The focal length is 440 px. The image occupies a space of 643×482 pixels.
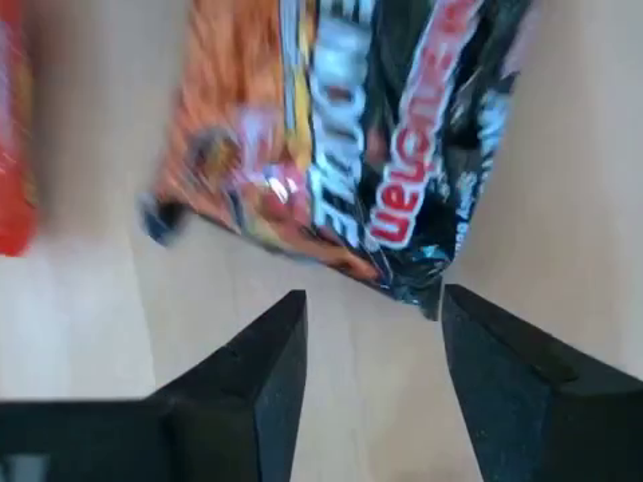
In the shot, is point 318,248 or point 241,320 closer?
point 318,248

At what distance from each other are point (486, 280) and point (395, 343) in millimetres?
40

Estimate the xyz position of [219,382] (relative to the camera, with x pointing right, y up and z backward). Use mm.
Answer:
(-15, -20, -62)

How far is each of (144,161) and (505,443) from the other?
0.547 ft

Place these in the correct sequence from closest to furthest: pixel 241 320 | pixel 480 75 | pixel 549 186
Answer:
1. pixel 480 75
2. pixel 549 186
3. pixel 241 320

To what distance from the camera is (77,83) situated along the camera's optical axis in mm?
189

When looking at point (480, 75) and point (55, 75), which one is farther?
point (55, 75)

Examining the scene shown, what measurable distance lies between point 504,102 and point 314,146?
0.056 m

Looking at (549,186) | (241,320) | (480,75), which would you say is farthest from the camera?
(241,320)

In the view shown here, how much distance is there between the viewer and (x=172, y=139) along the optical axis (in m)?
0.146

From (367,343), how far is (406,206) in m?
0.061

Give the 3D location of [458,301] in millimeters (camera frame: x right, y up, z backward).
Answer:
(30, -13, -95)

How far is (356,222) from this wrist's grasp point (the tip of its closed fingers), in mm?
32

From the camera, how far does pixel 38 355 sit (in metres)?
0.207

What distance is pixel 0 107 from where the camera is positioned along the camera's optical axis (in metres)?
0.179

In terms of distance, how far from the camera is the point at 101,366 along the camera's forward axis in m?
0.198

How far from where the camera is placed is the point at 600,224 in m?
0.140

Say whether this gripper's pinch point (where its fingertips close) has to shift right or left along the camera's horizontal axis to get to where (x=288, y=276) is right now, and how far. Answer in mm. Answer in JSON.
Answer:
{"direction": "left", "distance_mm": 24}

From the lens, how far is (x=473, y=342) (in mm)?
84

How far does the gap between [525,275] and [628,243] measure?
3.3 cm

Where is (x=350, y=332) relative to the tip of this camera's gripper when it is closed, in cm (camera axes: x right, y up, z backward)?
(0.0, -1.6, -5.6)

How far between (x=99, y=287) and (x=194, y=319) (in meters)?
0.049

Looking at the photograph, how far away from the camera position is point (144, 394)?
192 millimetres

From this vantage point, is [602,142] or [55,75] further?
[55,75]

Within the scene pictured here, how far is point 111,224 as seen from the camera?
0.190 m

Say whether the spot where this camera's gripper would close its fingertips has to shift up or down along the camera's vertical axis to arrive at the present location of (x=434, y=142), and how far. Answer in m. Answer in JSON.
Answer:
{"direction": "up", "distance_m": 0.047}

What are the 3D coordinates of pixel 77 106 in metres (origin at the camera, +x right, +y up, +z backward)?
(-0.107, 0.059, -0.190)
